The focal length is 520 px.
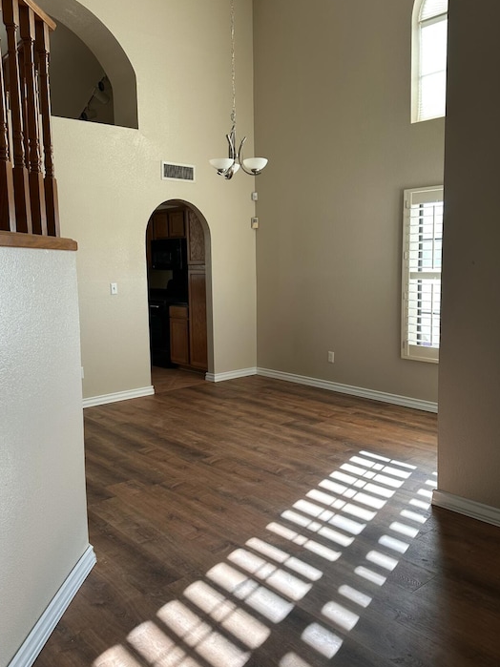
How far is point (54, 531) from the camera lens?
6.99 ft

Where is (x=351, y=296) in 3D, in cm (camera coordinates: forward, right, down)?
(546, 106, -39)

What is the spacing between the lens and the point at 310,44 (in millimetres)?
5543

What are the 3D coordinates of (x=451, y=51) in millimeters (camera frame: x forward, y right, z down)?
(2784, 1086, -1522)

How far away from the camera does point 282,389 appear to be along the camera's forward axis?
5.91 m

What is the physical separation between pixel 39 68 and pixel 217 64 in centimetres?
428

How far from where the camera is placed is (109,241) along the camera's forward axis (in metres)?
5.23

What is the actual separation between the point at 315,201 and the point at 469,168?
302 cm

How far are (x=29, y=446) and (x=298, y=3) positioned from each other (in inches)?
223

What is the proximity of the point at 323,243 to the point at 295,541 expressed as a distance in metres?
3.64

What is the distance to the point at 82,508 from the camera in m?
2.47

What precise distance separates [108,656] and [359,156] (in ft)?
15.4

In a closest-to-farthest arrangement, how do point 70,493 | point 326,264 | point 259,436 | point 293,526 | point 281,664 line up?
point 281,664, point 70,493, point 293,526, point 259,436, point 326,264

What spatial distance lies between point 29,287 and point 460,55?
2482mm

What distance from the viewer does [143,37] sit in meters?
5.26

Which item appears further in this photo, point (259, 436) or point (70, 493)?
point (259, 436)

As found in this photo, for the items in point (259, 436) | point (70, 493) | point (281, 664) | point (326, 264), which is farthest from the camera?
point (326, 264)

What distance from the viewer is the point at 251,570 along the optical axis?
2.44 meters

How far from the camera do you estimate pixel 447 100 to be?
285 centimetres

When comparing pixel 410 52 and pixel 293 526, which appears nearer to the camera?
pixel 293 526

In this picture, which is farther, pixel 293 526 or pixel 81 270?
pixel 81 270

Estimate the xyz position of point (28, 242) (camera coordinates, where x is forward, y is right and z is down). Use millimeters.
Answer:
(1888, -818, -334)

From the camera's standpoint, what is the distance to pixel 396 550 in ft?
8.53
